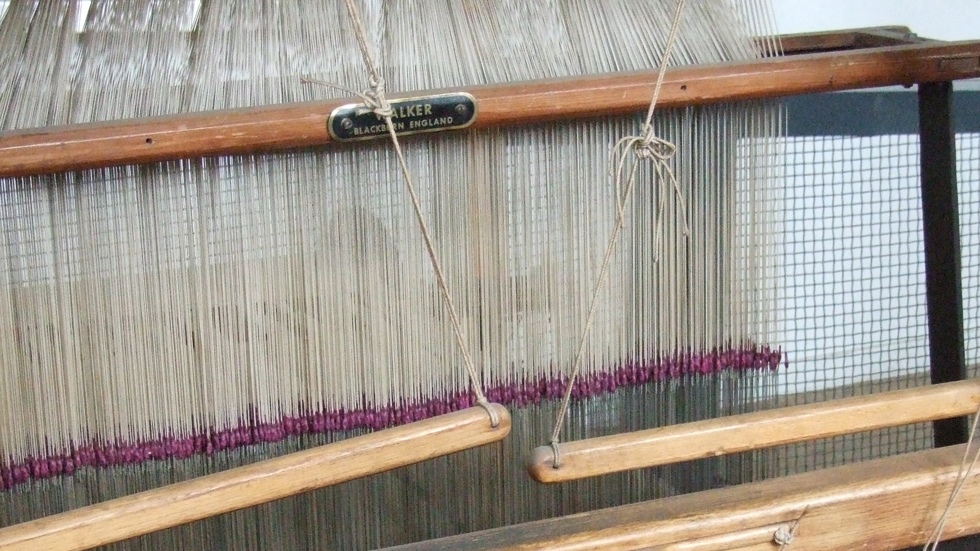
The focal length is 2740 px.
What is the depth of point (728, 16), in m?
1.98
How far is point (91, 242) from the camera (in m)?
1.79
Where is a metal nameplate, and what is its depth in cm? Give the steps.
Location: (404, 116)
Edges: (327, 125), (475, 108)
Size in the image = sqrt((475 - 327)**2 + (125 - 108)**2) = 149 px
Real size ~ 9.7 cm
Depth = focal length * real size / size in the image = 2740 * 9.7 / 149 = 178.4 cm
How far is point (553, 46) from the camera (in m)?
1.92
